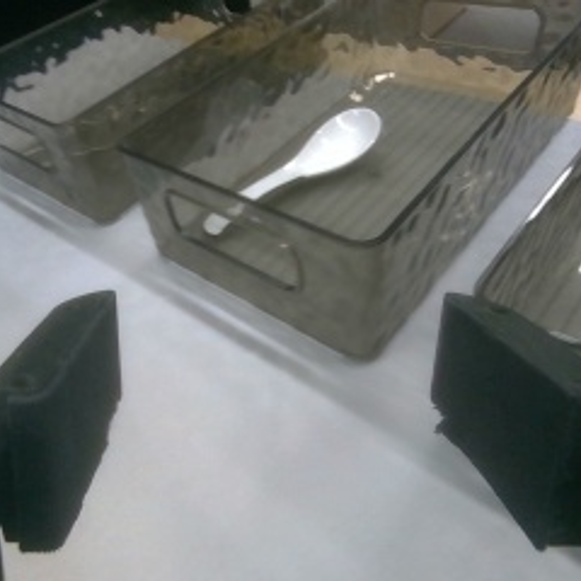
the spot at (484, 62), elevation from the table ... 1.9 cm
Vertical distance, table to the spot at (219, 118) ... 5.0 cm
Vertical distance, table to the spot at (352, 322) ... 2.9 cm
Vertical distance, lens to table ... 21.1 cm
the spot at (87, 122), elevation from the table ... 6.7 cm
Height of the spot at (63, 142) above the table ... 6.3 cm
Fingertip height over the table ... 12.4 cm
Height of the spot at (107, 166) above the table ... 3.6 cm
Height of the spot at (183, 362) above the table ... 0.0 cm
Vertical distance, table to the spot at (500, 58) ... 2.3 cm
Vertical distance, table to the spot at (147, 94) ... 6.2 cm
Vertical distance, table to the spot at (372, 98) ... 0.0 cm
